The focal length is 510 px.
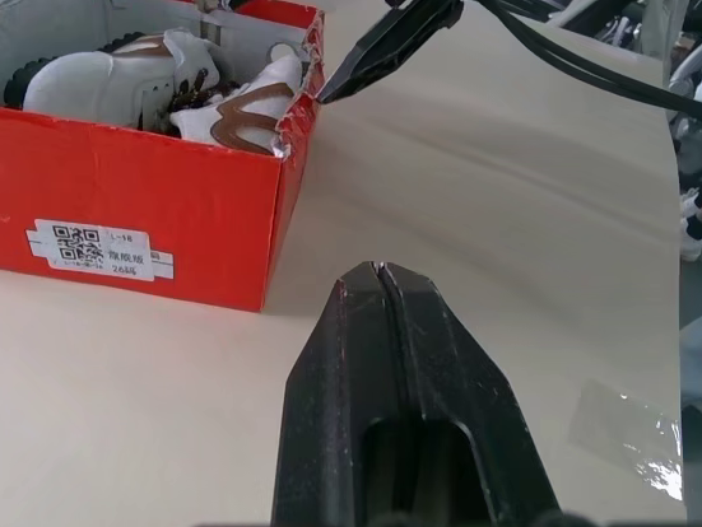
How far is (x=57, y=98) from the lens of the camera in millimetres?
202

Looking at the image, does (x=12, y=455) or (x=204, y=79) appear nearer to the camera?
(x=12, y=455)

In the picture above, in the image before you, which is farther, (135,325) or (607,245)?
(607,245)

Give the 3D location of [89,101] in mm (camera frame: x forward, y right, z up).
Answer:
(215, -115, 72)

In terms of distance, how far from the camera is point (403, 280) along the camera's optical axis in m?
0.083

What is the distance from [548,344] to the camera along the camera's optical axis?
0.862 feet

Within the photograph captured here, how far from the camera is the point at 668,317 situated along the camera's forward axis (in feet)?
0.977

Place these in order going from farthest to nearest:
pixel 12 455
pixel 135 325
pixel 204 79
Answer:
pixel 204 79 → pixel 135 325 → pixel 12 455

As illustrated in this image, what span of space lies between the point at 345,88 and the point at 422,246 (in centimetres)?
10.6

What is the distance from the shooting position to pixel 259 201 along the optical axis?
19.2cm

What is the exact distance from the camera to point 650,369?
26.5 centimetres

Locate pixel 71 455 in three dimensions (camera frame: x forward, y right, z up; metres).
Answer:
(0.175, -0.099, -0.068)

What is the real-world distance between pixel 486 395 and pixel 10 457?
0.179 meters

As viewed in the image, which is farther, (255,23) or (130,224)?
(255,23)

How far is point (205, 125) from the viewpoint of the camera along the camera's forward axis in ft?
0.752

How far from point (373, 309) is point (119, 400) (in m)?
0.157

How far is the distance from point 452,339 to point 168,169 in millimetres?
149

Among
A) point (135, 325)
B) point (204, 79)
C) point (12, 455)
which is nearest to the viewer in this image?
point (12, 455)

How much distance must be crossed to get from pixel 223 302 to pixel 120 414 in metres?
0.065

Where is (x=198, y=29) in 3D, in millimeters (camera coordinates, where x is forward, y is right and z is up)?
(311, -97, 148)

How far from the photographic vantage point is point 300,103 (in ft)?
0.729

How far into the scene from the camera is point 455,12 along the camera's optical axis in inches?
9.12

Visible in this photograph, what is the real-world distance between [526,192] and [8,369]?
0.325 metres
